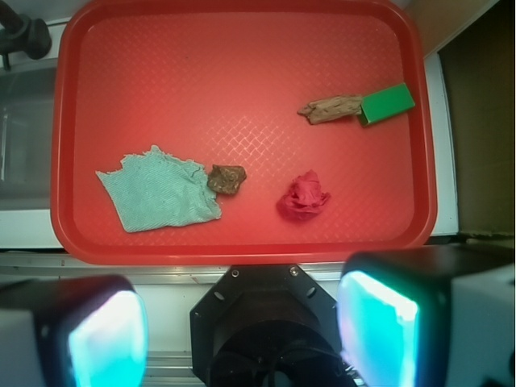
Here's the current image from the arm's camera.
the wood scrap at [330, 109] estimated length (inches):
2.5
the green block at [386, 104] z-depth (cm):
28.2
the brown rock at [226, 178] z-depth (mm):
261
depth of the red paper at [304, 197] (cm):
23.9
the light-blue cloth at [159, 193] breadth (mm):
102
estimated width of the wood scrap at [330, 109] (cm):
2.4
